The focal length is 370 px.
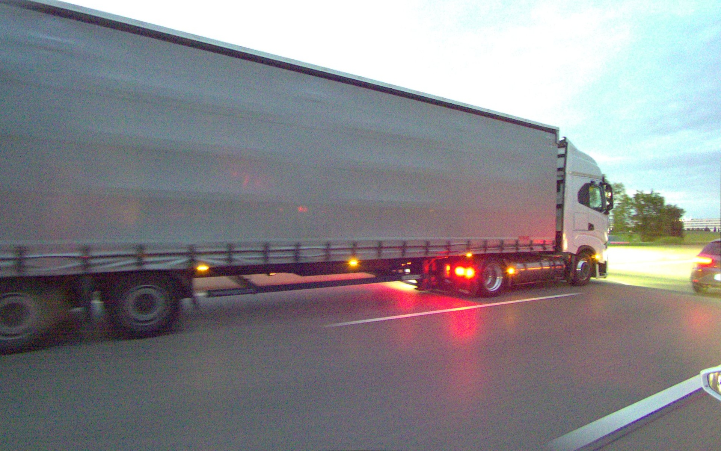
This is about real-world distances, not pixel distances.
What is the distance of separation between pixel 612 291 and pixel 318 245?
7.80 m

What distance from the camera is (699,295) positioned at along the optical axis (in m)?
8.96

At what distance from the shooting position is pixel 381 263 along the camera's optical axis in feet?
24.4

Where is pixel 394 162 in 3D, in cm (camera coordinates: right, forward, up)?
(58, 680, 116)

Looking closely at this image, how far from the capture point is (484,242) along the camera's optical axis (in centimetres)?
804

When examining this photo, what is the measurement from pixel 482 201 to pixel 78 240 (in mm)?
7029

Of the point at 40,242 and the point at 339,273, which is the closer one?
the point at 40,242

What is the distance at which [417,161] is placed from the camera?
709 cm

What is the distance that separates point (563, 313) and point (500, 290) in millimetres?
2591

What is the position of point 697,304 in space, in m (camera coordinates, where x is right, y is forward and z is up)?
(7.15, 7.91, -1.56)

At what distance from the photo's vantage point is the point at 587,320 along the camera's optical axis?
6303 millimetres

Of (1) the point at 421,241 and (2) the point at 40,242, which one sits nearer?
(2) the point at 40,242

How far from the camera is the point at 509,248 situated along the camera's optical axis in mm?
8470

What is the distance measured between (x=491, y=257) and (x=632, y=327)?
10.8 ft

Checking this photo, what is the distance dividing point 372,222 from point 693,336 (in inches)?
199

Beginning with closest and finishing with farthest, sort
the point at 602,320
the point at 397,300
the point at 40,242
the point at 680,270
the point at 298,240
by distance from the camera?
the point at 40,242 → the point at 298,240 → the point at 602,320 → the point at 397,300 → the point at 680,270

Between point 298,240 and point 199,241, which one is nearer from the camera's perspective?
point 199,241

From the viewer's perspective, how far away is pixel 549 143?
9528mm

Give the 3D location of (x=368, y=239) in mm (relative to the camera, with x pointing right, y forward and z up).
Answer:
(96, 6525, -185)

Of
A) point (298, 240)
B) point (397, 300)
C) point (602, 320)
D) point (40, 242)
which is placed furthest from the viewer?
point (397, 300)

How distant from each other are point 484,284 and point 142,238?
6.82 meters

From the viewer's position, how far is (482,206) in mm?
8041

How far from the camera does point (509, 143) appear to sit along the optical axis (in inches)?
333
